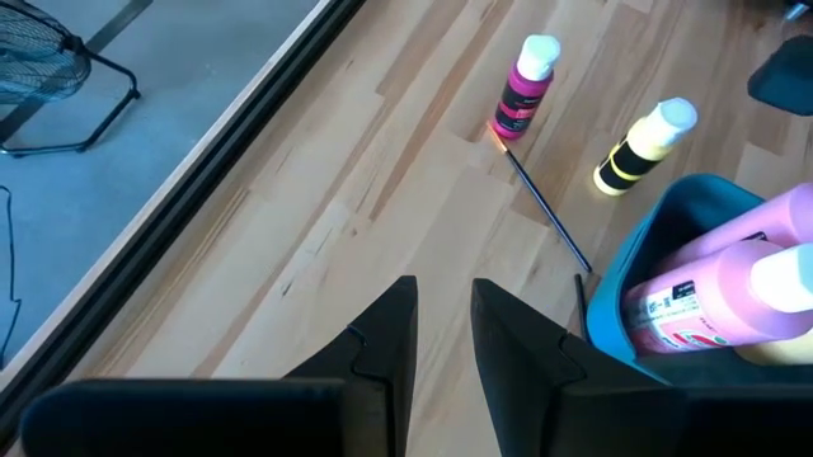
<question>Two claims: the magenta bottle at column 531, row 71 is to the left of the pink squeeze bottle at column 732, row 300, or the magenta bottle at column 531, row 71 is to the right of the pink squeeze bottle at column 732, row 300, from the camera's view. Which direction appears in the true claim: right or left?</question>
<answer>Left.</answer>
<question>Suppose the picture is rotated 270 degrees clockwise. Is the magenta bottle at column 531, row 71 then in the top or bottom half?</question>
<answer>Top.</answer>
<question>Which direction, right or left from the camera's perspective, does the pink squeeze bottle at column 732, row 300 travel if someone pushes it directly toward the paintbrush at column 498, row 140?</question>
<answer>Left.</answer>
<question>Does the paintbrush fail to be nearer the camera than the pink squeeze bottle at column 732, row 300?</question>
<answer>Yes.</answer>
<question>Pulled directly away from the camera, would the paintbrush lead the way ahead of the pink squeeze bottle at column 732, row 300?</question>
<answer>Yes.</answer>
